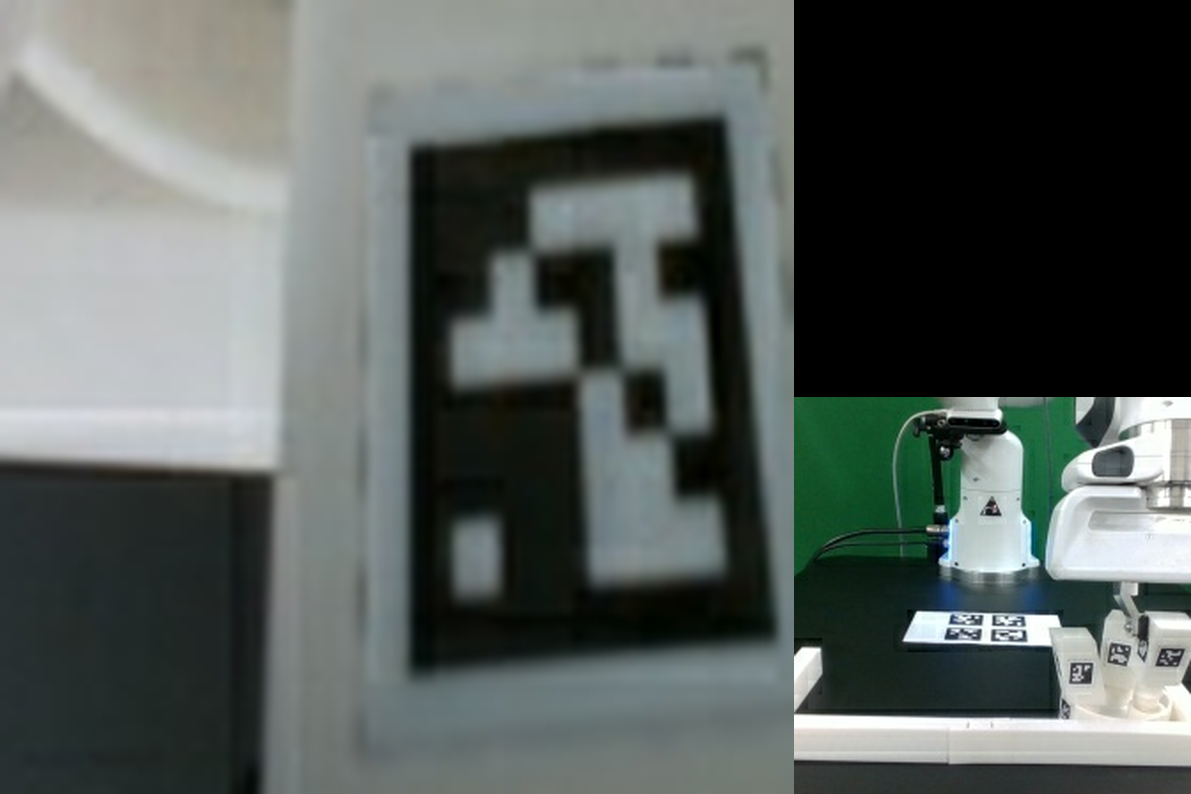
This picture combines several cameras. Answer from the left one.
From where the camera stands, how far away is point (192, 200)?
15.1 cm

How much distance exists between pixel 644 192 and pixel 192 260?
8.2cm

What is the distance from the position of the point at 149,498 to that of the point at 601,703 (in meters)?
0.140

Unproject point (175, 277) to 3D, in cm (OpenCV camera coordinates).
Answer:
(-2.5, -0.8, 15.4)

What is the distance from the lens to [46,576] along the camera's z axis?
0.693 ft

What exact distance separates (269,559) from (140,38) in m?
0.066

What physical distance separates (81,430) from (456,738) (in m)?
0.098

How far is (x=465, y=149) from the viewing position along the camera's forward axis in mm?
83

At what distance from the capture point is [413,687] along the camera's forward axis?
0.073m

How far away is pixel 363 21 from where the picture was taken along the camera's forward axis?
0.283 ft

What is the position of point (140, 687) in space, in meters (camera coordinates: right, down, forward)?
(-0.040, 0.025, 0.218)

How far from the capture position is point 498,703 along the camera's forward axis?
0.073 meters

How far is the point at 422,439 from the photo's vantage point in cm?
7.7

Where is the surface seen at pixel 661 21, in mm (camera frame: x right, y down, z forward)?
(17, -13, 84)

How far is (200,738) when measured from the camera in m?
0.221

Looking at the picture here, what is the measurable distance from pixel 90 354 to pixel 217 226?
0.72 inches

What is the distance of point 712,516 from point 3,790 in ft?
0.580

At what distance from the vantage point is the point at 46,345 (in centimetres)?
15.8
